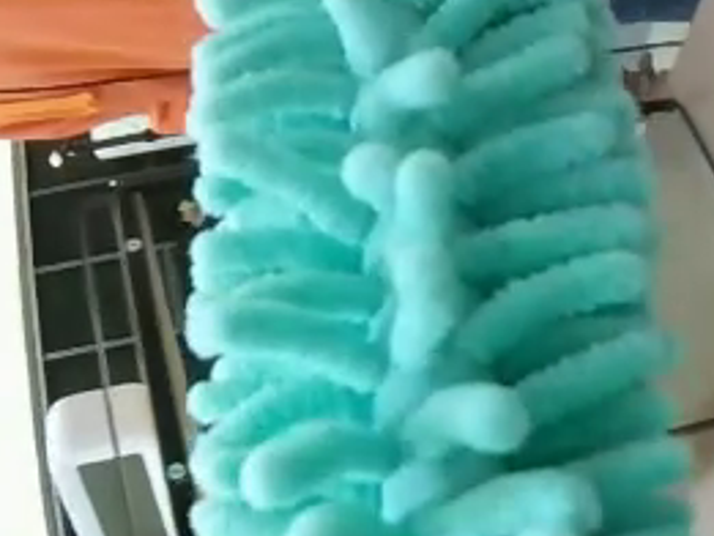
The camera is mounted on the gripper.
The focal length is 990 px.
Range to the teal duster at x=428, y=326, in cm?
I'd say 10.7 cm.
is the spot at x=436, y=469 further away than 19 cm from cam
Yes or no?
No.
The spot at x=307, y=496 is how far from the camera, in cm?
Maybe 10.7 cm.
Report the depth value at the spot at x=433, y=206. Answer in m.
Around 0.109 m.
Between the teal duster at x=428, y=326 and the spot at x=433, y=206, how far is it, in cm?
That's roughly 1.4 cm.
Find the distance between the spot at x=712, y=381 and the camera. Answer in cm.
About 60.0 cm.
